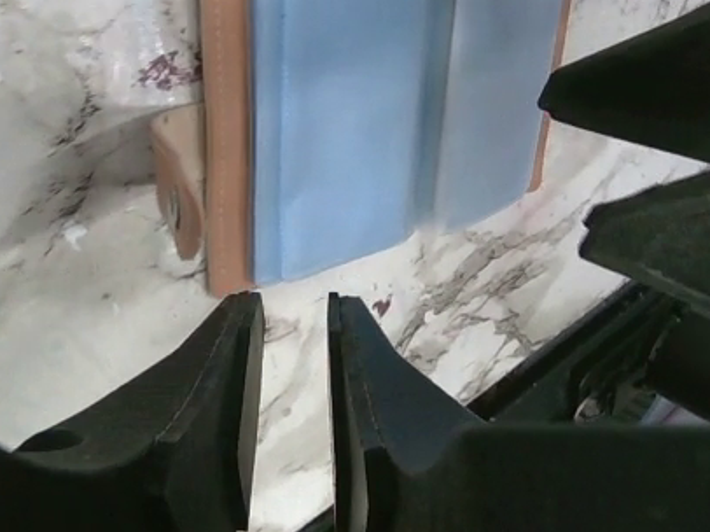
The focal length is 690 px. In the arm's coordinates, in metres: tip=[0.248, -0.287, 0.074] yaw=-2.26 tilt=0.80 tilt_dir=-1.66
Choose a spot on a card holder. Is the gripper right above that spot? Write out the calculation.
Card holder: pixel (399, 70)
Spot straight below the gripper: (169, 224)
Error right in the image ≈ 0.076 m
Error up in the image ≈ 0.032 m
Image right, in the arm's axes = (cos(yaw), sin(yaw)) = (cos(-2.26), sin(-2.26)) = (-0.636, -0.772)
Image up, in the arm's axes = (-sin(yaw), cos(yaw)) = (0.772, -0.636)
Move = error right × image right + error up × image up = 0.076 × (-0.636, -0.772) + 0.032 × (0.772, -0.636) = (-0.024, -0.079) m
New position = tip + move = (0.248, -0.287) + (-0.024, -0.079) = (0.224, -0.366) m
Length of the move = √((-0.024)² + (-0.079)²) = 0.083 m
Lined up (within 0.02 m)? 0.083 ≥ 0.02, so no
